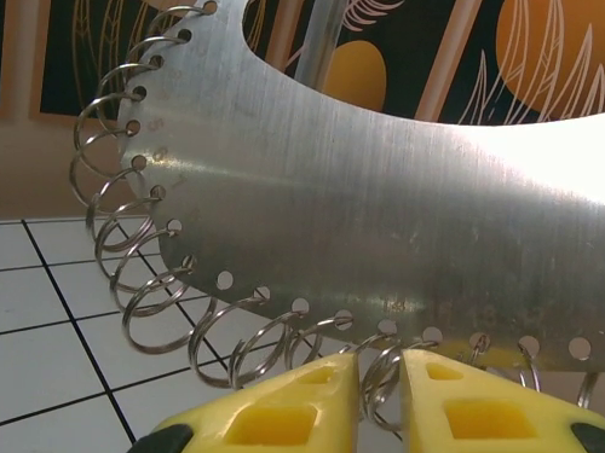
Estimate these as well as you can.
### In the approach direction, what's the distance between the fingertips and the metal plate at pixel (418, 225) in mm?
29 mm.

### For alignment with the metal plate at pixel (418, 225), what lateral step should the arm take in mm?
9 mm right.

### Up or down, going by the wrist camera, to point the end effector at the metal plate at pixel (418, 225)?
Up.

